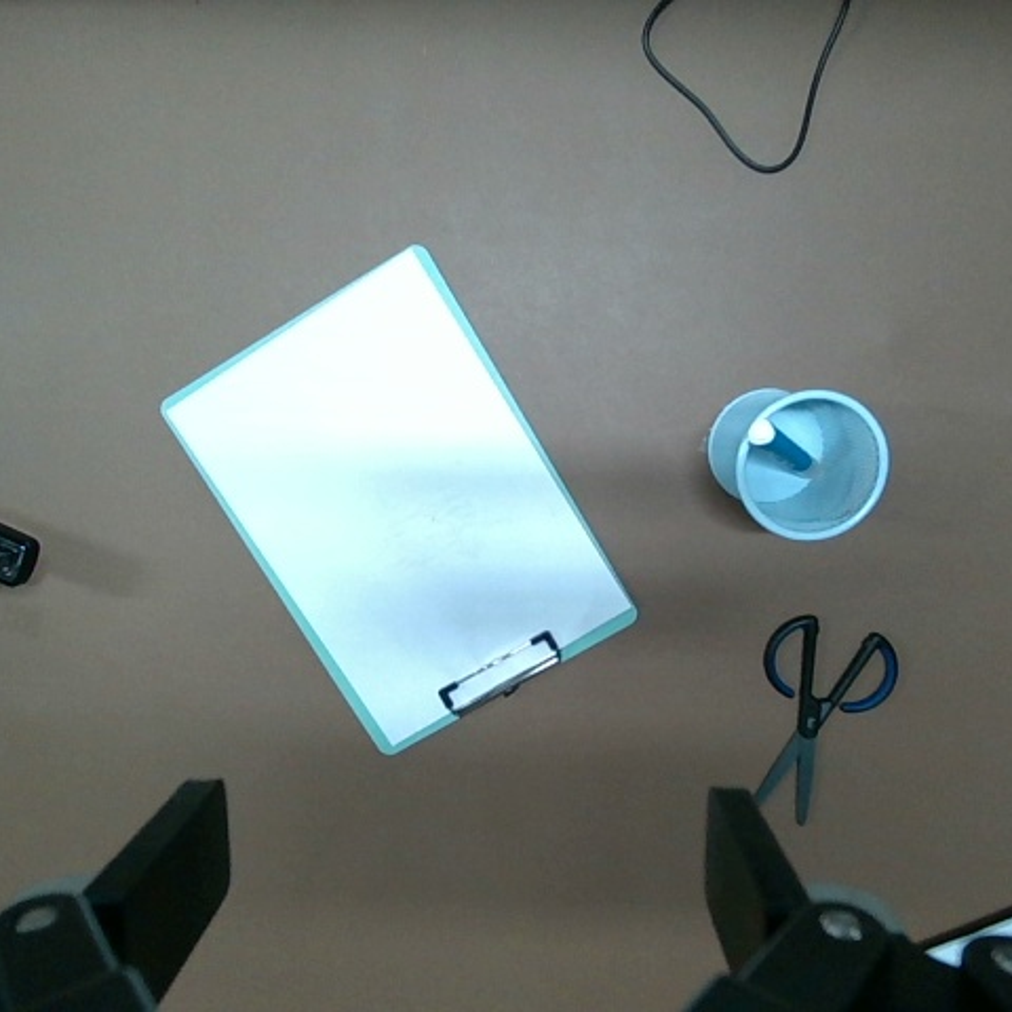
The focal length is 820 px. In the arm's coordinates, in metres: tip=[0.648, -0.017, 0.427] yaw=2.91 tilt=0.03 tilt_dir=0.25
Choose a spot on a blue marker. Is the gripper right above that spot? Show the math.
Blue marker: at (791, 445)
Spot straight below the gripper: (525, 514)
Error right in the picture ≈ 0.167 m
Error up in the picture ≈ 0.051 m
Picture right, in the arm's axes = (cos(yaw), sin(yaw)) = (cos(2.91), sin(2.91)) = (-0.973, 0.230)
Picture up, in the arm's axes = (-sin(yaw), cos(yaw)) = (-0.230, -0.973)
Move = error right × picture right + error up × picture up = 0.167 × (-0.973, 0.230) + 0.051 × (-0.230, -0.973) = (-0.174, -0.011) m
New position = tip + move = (0.648, -0.017) + (-0.174, -0.011) = (0.474, -0.028) m
Length of the move = √((-0.174)² + (-0.011)²) = 0.174 m
Lined up (within 0.02 m)? 0.174 ≥ 0.02, so no
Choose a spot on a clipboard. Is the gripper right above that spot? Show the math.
Clipboard: at (395, 496)
Spot straight below the gripper: (525, 514)
Error right in the picture ≈ -0.094 m
Error up in the picture ≈ 0.014 m
Picture right, in the arm's axes = (cos(yaw), sin(yaw)) = (cos(2.91), sin(2.91)) = (-0.973, 0.230)
Picture up, in the arm's axes = (-sin(yaw), cos(yaw)) = (-0.230, -0.973)
Move = error right × picture right + error up × picture up = -0.094 × (-0.973, 0.230) + 0.014 × (-0.230, -0.973) = (0.088, -0.035) m
New position = tip + move = (0.648, -0.017) + (0.088, -0.035) = (0.736, -0.052) m
Length of the move = √(0.088² + (-0.035)²) = 0.095 m
Lined up (within 0.02 m)? 0.095 ≥ 0.02, so no
